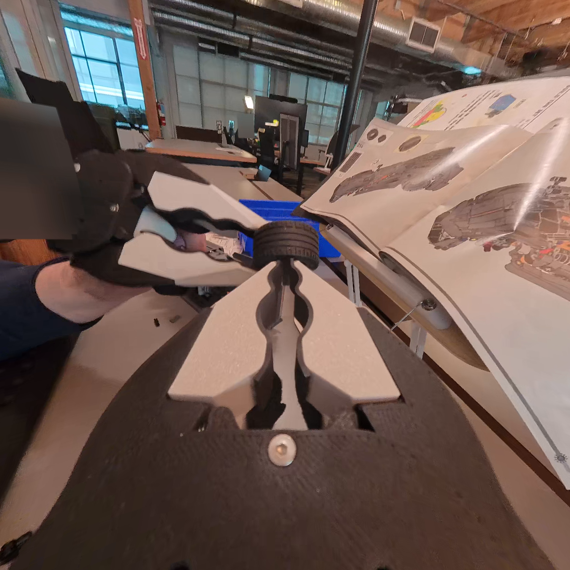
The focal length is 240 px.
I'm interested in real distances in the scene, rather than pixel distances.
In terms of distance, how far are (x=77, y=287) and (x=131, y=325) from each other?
157mm

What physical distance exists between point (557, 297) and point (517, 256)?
33 millimetres

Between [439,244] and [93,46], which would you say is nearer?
[439,244]

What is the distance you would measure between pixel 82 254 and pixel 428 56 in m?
6.951

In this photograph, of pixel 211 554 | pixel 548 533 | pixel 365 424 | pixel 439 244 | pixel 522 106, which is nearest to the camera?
pixel 211 554

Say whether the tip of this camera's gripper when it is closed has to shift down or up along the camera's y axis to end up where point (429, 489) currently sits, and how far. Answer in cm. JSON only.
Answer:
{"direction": "down", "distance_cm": 5.3}

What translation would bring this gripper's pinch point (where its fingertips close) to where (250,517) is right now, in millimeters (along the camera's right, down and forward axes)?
(-6, 55, -112)

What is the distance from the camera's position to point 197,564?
0.120ft

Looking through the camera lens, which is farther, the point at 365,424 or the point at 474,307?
the point at 474,307

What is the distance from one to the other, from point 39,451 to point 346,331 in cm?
33.2

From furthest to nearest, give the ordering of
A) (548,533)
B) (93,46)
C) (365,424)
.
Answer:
(93,46)
(548,533)
(365,424)

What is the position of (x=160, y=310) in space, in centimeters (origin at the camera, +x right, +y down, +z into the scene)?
(-21.8, 4.5, 41.9)

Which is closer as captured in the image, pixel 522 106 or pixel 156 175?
pixel 156 175

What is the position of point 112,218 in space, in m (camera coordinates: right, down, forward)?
(-0.114, -0.044, 0.157)

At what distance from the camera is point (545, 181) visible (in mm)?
186

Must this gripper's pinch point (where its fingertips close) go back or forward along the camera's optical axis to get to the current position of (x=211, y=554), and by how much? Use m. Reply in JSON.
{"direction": "back", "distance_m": 0.115}

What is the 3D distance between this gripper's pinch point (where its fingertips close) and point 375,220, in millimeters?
178

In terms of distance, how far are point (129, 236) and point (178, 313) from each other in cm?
27.8

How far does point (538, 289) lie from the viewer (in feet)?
0.514

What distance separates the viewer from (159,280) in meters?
0.154

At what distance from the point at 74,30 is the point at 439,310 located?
24.340 feet

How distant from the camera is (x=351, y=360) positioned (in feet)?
0.240

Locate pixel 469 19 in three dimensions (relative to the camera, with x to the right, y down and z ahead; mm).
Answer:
(3483, -5011, 4508)

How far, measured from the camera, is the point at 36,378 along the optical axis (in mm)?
273

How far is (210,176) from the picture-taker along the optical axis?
4.469 ft

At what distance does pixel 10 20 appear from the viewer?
283.7 centimetres

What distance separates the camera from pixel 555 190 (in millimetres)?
177
